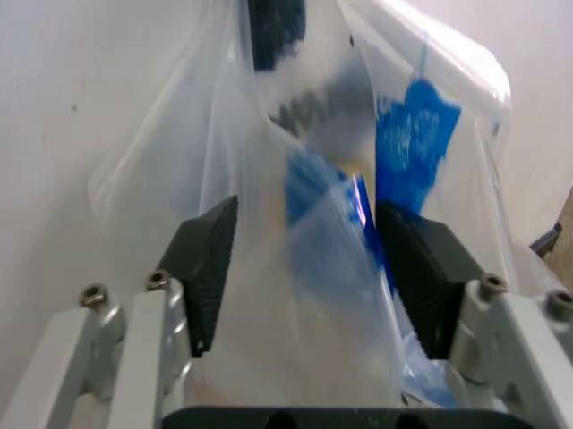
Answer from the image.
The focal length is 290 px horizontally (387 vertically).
From the look of it, the spot at pixel (317, 122) is twenty-four centimetres from the camera.
Of the spot at pixel (45, 47) and the spot at pixel (197, 187), the one nearer the lens is the spot at pixel (45, 47).
When the spot at pixel (123, 174) and the spot at pixel (529, 37) are compared by distance to the camera, the closer is the spot at pixel (123, 174).
